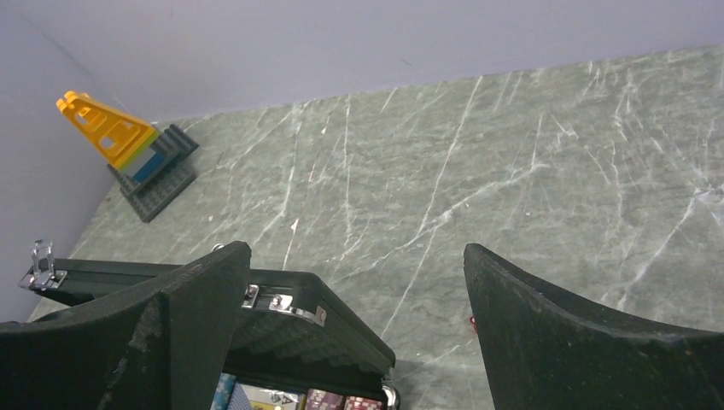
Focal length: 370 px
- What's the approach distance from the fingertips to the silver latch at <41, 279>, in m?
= 0.064
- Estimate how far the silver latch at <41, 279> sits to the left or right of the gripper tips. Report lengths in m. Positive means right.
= -0.266
